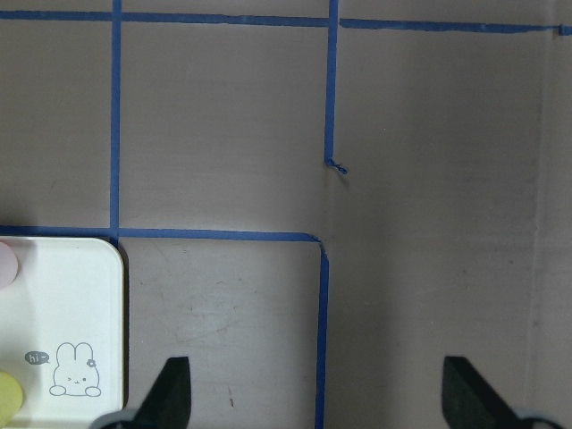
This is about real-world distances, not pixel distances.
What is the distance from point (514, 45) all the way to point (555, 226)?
210 mm

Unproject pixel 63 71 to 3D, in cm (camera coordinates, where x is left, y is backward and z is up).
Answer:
(25.1, -46.2, 16.2)

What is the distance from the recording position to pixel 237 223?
1.540ft

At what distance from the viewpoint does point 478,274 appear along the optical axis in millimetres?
473

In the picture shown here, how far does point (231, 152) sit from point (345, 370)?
0.922ft

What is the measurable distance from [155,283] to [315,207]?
0.202 metres

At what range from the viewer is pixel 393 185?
46.8cm

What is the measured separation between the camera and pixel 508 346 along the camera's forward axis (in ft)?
1.566

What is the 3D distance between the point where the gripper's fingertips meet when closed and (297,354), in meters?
0.332

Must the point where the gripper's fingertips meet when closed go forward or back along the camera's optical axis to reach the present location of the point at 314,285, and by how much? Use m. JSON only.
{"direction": "forward", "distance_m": 0.312}

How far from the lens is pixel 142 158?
466mm

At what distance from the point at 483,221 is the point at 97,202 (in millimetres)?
437

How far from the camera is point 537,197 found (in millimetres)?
470

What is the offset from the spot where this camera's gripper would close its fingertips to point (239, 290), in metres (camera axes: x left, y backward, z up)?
(0.068, -0.312, -0.027)

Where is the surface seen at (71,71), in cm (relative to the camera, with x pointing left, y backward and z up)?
(24.2, -46.2, 16.1)

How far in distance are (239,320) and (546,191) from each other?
378mm

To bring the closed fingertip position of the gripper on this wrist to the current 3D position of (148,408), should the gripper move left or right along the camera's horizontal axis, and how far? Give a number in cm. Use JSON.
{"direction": "left", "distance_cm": 5.0}

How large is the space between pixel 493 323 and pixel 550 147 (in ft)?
0.693

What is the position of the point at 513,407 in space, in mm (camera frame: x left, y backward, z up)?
(-262, -480, -223)

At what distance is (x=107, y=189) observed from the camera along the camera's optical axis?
46.7cm

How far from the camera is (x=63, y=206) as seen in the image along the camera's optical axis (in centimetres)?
46.8

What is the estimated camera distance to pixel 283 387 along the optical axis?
477mm
